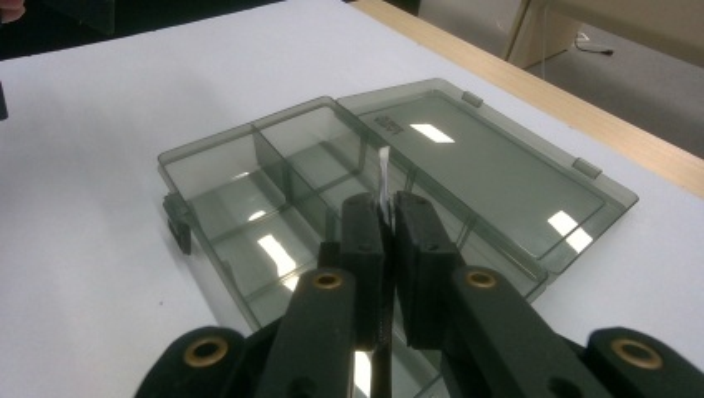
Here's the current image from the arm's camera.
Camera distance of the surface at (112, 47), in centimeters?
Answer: 39 centimeters.
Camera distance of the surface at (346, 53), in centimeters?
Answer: 41 centimeters.
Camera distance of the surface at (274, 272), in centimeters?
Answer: 22 centimeters.
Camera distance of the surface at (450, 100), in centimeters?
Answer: 35 centimeters.
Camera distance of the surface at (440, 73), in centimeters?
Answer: 39 centimeters.
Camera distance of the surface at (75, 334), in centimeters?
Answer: 19 centimeters.
